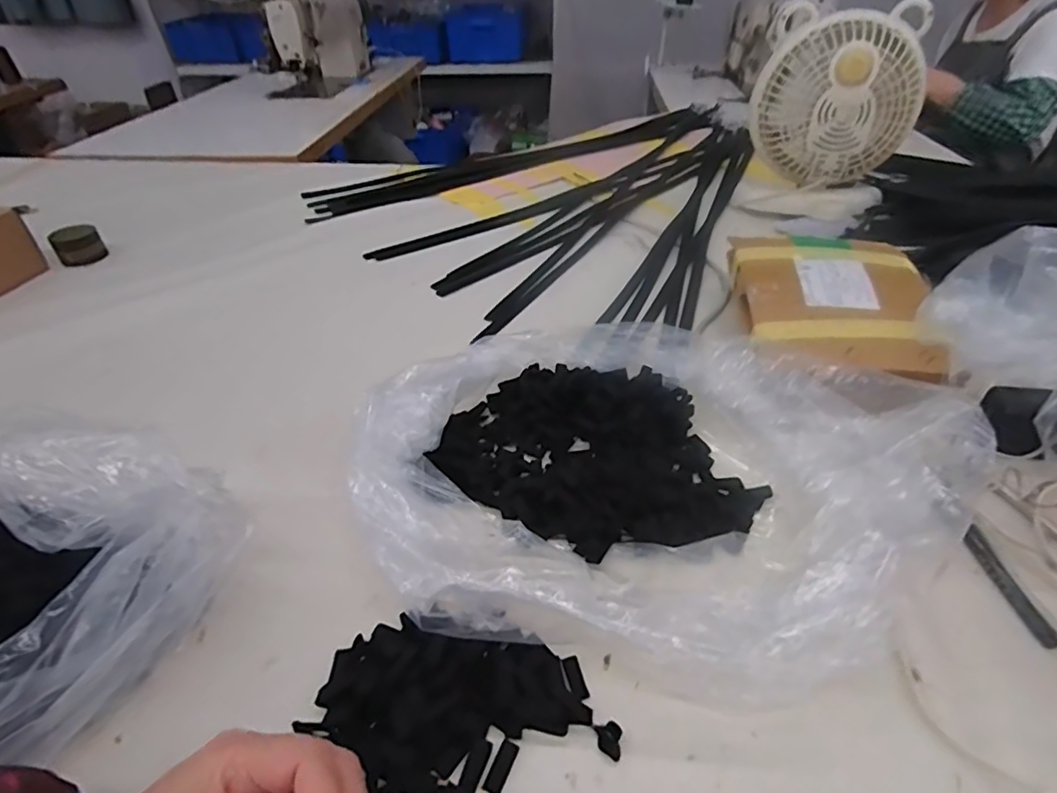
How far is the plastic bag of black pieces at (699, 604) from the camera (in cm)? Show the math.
Opposite edges: (359, 420), (950, 551)
True span: about 46.1 cm
Span in pixels = sqrt((950 - 359)^2 + (551 - 420)^2) = 605 px
Focal length: about 570 px
Distance from the camera = focal length * true span / span in pixels = 570 * 46.1 / 605 = 43.4 cm
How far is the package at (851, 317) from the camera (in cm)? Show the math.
Opposite edges: (729, 239), (946, 377)
True span: about 26.7 cm
Span in pixels = sqrt((946 - 729)^2 + (377 - 239)^2) = 257 px
Distance from the camera = focal length * true span / span in pixels = 570 * 26.7 / 257 = 59.2 cm
